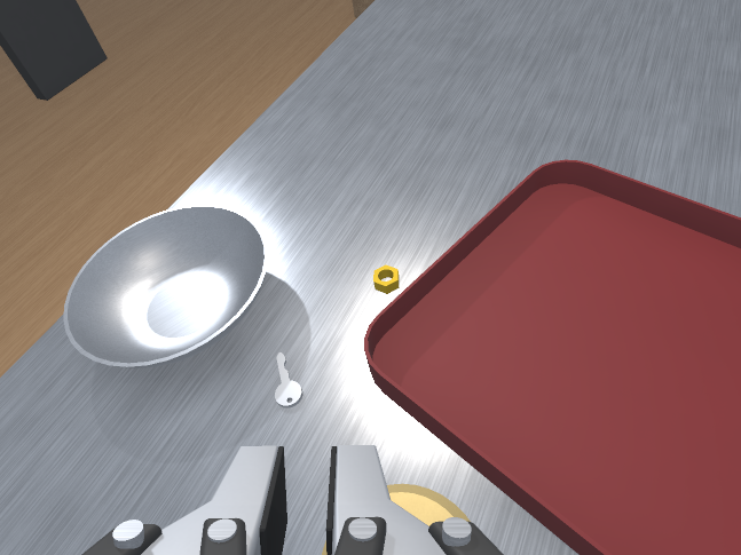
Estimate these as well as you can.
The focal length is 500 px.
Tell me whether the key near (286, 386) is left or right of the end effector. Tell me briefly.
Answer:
To center on the key near (286, 386), the arm must translate left.
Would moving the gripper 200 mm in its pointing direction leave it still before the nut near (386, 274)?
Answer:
Yes.
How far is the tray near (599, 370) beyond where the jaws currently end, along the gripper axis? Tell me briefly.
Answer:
The axial distance from the jaws to the tray near (599, 370) is 200 mm.
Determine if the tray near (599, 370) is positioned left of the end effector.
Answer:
No.
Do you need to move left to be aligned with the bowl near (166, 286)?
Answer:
Yes.
